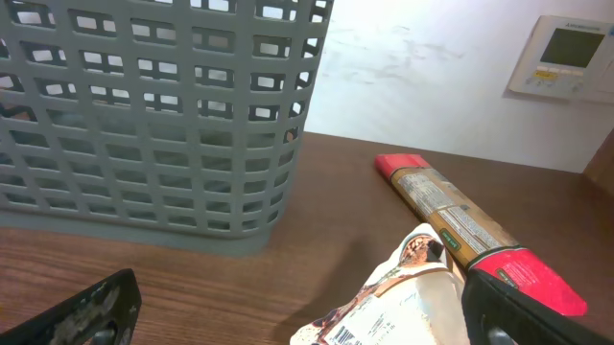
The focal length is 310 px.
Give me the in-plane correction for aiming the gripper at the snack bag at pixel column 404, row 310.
2.7 in to the right, 4.3 in down
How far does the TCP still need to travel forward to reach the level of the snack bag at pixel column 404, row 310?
3.4 in
